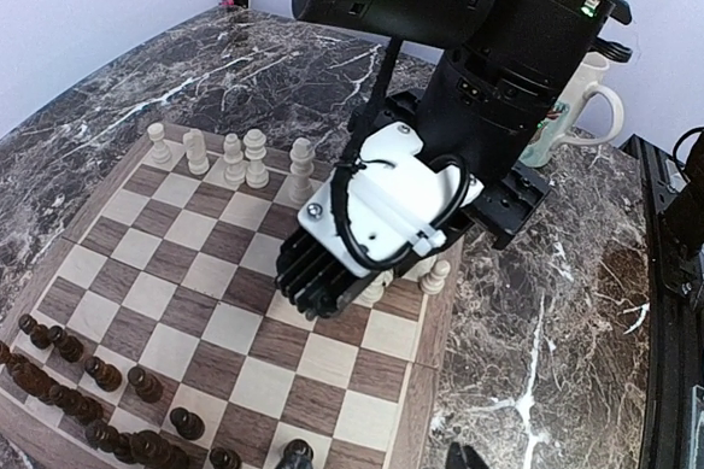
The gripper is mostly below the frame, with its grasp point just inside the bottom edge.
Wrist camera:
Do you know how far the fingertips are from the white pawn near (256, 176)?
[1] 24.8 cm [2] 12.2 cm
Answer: [1] 24.8 cm
